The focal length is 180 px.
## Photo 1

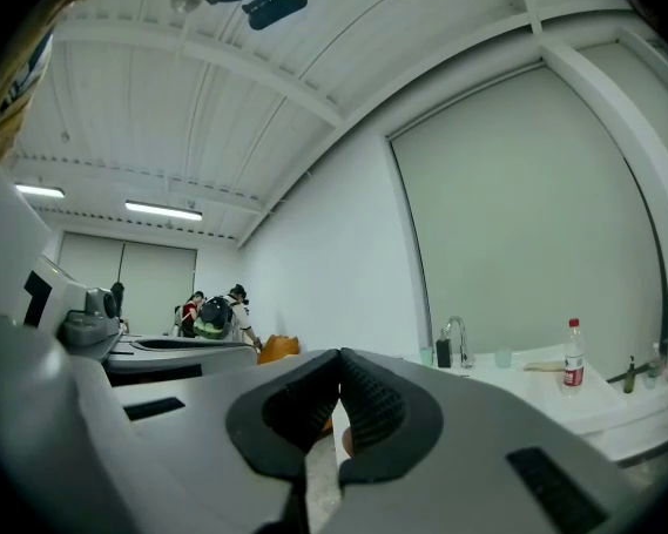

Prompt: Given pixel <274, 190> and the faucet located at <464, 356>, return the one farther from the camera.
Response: pixel <274, 190>

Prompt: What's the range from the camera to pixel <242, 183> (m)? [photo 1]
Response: around 2.32 meters

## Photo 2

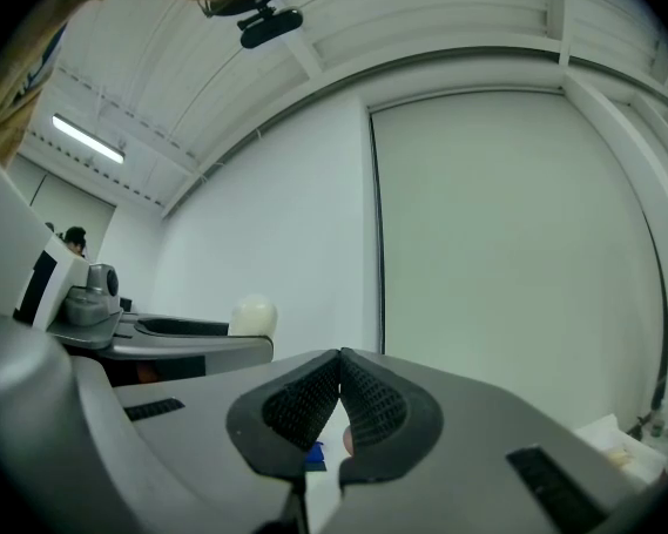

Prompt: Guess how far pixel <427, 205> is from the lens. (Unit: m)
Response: around 0.67 meters

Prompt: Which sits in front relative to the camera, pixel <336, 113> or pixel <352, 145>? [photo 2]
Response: pixel <352, 145>

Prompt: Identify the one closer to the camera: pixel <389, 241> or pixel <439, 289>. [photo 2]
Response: pixel <439, 289>

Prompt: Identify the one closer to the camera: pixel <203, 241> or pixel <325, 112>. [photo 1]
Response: pixel <325, 112>

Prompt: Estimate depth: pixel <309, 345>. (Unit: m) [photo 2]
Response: around 0.57 meters

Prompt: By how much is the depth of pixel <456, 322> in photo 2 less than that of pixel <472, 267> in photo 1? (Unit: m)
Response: 0.40 meters

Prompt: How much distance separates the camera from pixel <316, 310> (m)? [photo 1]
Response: around 1.74 meters

